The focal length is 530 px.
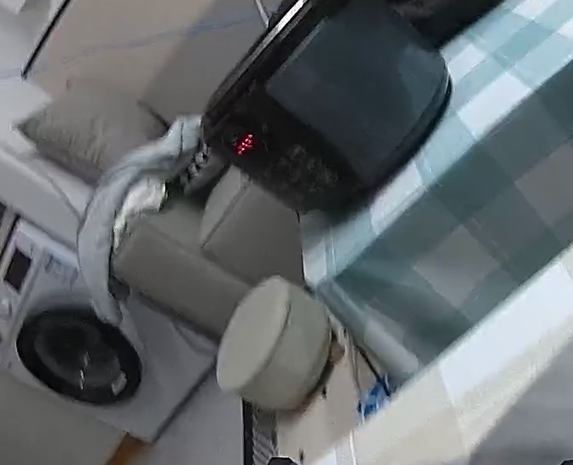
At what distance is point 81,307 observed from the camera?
167.5 centimetres

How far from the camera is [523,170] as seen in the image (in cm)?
52.1

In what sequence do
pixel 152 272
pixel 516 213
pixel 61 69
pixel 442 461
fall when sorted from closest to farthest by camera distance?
1. pixel 442 461
2. pixel 516 213
3. pixel 152 272
4. pixel 61 69

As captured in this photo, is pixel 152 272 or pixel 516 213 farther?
pixel 152 272

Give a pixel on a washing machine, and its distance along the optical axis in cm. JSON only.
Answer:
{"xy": [79, 353], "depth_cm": 183.7}

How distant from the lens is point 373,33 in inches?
23.50

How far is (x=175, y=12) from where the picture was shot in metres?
1.863

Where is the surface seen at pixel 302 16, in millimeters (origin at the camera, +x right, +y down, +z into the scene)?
(5, -246, 561)

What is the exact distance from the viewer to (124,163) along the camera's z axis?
145.8cm

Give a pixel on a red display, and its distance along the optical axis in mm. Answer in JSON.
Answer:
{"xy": [245, 143], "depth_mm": 613}

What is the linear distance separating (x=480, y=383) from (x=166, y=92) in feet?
6.494

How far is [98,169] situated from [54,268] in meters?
0.344

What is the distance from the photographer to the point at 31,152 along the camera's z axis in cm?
160.6

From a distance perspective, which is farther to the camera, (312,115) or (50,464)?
(50,464)

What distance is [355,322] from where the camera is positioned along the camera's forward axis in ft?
2.050

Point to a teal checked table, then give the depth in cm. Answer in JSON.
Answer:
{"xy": [540, 123], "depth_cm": 49.4}

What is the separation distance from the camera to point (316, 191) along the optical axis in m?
0.641

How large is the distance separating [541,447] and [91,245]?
4.588 feet

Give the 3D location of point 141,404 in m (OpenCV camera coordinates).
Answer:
(-0.626, 0.666, 2.022)

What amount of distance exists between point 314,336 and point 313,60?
2.436ft
